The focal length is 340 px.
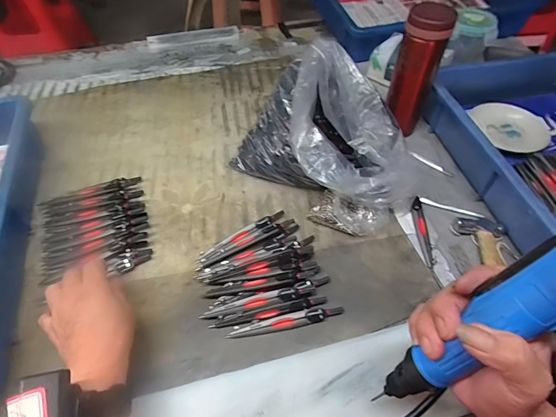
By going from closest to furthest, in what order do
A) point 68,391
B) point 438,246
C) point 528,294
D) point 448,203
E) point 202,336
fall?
point 528,294 < point 68,391 < point 202,336 < point 438,246 < point 448,203

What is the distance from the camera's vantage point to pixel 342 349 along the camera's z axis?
14.02 inches

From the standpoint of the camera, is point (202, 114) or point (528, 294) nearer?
point (528, 294)

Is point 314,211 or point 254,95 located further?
point 254,95

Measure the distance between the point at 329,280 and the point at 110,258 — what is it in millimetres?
271

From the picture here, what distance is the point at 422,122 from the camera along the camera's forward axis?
0.598 meters

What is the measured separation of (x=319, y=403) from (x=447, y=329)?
0.543 feet

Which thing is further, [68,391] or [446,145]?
[446,145]

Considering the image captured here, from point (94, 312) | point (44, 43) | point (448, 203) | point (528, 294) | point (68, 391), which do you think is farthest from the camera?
point (44, 43)

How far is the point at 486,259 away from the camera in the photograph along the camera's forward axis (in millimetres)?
415

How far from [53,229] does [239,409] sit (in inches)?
13.34

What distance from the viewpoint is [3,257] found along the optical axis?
36.8 cm

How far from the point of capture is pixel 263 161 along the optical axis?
48.7 cm

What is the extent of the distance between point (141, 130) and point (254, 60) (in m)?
0.286

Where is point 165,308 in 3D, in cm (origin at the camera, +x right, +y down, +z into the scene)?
(-13.0, 11.6, 38.9)

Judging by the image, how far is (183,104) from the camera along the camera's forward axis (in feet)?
2.039

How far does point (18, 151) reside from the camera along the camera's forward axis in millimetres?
456

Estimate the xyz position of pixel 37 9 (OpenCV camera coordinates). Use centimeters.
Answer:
(-116.3, -96.4, 163.2)

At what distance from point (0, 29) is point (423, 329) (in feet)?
7.519

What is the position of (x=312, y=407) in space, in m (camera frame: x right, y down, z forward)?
(0.033, 0.193, 0.326)

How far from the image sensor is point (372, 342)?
354 mm

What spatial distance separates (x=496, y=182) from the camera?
0.437m

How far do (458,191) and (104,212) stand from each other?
0.506 m
